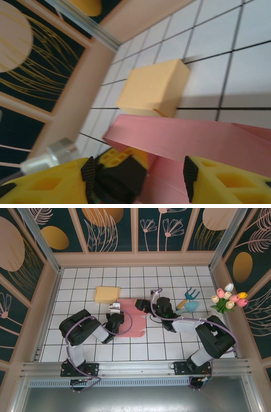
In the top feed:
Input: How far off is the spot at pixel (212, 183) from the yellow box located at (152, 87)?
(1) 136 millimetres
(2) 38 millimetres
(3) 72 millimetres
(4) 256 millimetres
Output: 4
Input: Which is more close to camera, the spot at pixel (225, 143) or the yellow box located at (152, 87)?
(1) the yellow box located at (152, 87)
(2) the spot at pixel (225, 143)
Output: 2
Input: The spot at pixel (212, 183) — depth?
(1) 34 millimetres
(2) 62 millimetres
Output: 2
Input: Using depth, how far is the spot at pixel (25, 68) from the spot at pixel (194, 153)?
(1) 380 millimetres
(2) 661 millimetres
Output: 2
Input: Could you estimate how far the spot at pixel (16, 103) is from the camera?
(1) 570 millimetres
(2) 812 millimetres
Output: 1
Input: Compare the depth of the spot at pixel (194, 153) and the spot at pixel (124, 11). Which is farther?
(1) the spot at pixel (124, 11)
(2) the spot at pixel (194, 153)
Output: 1
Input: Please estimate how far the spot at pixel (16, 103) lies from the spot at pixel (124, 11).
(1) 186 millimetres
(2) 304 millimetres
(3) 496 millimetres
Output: 3
